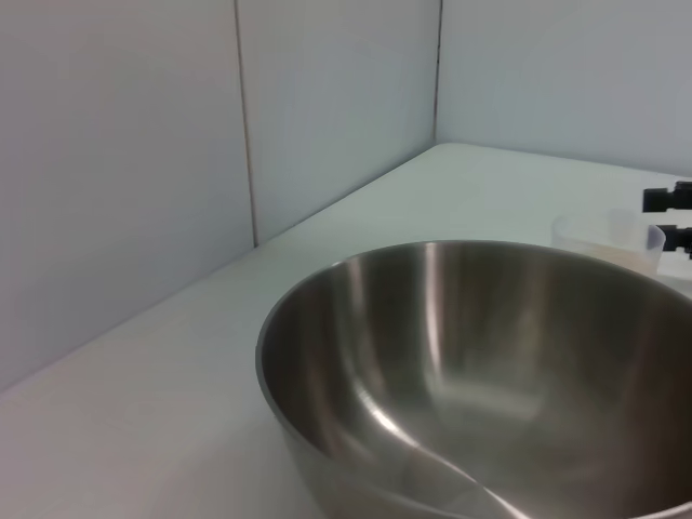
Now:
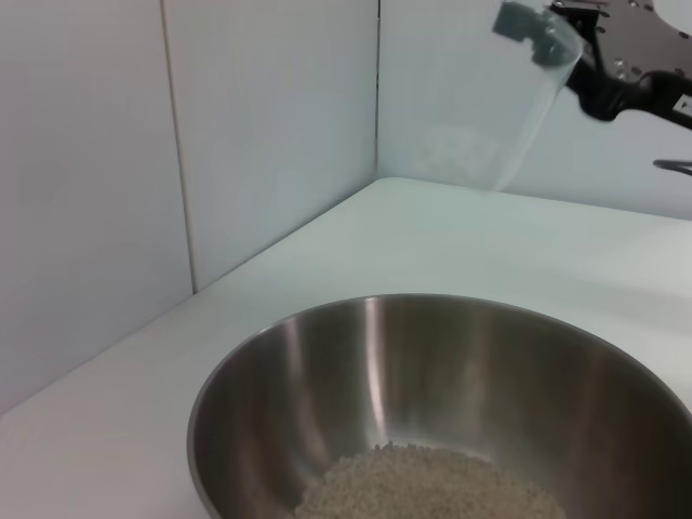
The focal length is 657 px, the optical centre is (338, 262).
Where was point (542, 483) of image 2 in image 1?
[595, 425]
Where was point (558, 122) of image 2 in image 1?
[623, 89]
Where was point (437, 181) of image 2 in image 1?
[495, 149]
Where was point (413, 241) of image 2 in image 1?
[470, 205]
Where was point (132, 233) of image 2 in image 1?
[202, 182]
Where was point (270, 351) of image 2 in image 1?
[337, 286]
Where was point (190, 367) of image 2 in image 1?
[254, 310]
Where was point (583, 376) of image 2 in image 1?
[641, 322]
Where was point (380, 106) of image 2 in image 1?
[440, 72]
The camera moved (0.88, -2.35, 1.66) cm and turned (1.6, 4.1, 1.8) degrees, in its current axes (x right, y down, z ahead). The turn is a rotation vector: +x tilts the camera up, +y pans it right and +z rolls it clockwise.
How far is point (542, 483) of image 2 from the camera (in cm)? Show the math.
In image 1: (595, 425)
Lens distortion: small
With the camera's turn undone = (595, 425) rotated by (-1.6, -4.1, -1.8) degrees = (549, 433)
Parallax in y = 433 - 483 = -50 px
Pixels from centre = 433 - 262 = 171 px
Depth = (focal length × move down - pixels from centre × move ahead) / parallax = (657 × (-2.35) - 171 × 1.66) / (-50) = (-1543.95 - 283.86) / (-50) = -1827.81 / (-50) = 36.6 cm
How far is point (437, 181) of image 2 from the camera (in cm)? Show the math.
In image 1: (495, 149)
Lens distortion: small
With the camera's turn undone = (495, 149) rotated by (-1.6, -4.1, -1.8) degrees = (442, 165)
Parallax in y = 165 - 181 = -16 px
Pixels from centre = 165 - 262 = -97 px
Depth = (focal length × move down - pixels from centre × move ahead) / parallax = (657 × (-2.35) - (-97) × 1.66) / (-16) = (-1543.95 - (-161.02)) / (-16) = -1382.93 / (-16) = 86.4 cm
